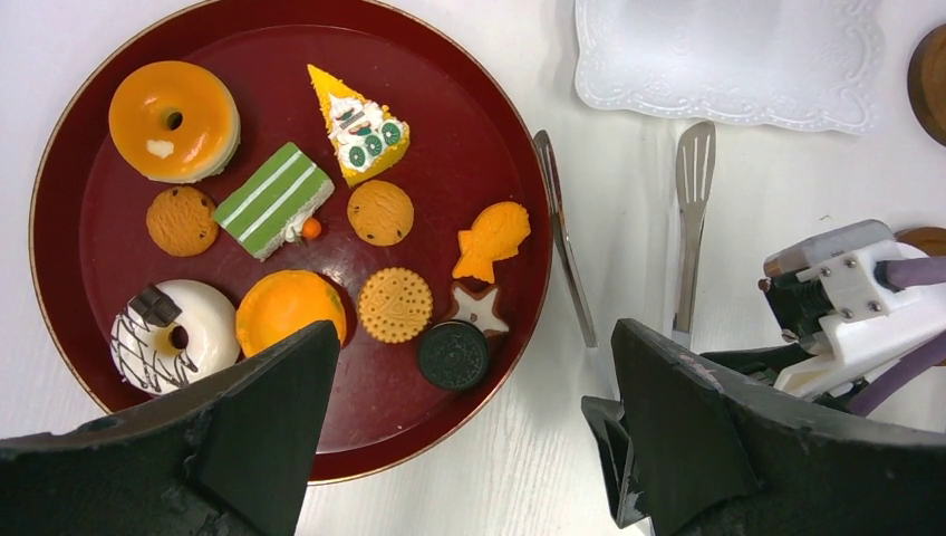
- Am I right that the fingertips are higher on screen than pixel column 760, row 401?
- yes
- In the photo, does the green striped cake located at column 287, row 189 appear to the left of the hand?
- yes
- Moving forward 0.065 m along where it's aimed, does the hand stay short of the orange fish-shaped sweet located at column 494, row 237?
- yes
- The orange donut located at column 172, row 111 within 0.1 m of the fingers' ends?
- no
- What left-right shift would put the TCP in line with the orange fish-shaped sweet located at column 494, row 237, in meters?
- 0.012 m to the right
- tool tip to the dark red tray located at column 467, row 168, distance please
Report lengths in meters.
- 0.197 m
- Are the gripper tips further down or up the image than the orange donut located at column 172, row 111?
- down
